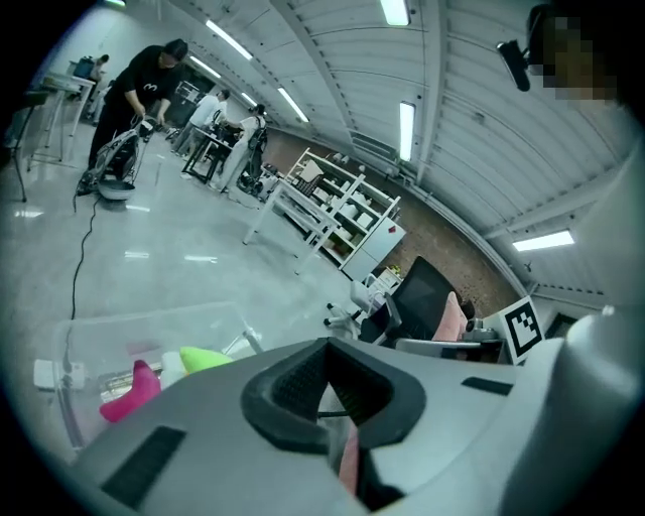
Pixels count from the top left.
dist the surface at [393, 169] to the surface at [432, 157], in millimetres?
The distance is about 984 mm.
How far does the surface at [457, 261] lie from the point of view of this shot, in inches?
The surface at [457, 261] sits about 109.6 in away.
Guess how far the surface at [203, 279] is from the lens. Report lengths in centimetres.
The surface at [203, 279] sits about 82.9 cm away.
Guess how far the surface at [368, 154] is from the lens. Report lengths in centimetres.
The surface at [368, 154] sits about 324.1 cm away.
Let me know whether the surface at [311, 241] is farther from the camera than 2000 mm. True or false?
true
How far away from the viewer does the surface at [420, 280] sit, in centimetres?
Maybe 87.6 cm.
